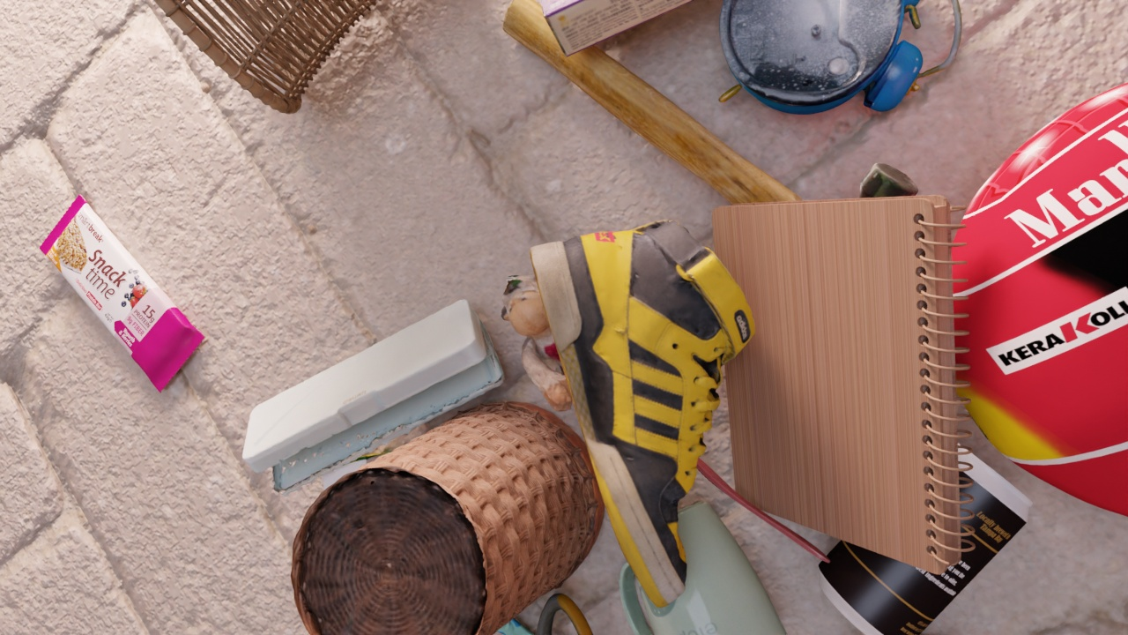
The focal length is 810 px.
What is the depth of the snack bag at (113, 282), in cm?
74.2
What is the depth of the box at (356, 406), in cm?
61.6
